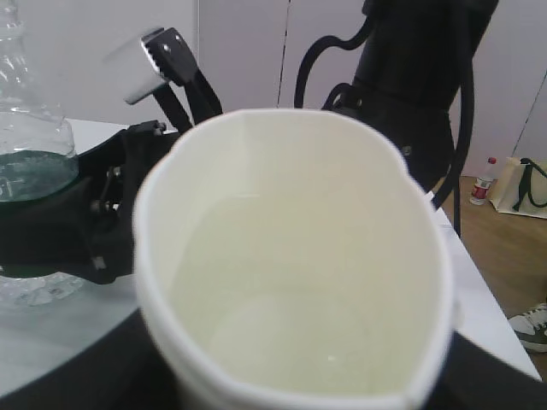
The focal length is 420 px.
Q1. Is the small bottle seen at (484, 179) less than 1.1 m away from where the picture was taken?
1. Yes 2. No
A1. 2. No

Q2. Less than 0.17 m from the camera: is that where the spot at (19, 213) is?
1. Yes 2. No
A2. 2. No

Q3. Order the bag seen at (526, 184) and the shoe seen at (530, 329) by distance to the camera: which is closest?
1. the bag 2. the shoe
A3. 2. the shoe

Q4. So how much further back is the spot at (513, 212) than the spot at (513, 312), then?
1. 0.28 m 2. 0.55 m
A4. 2. 0.55 m

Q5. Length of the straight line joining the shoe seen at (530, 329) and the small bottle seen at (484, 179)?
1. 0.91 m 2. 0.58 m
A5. 1. 0.91 m

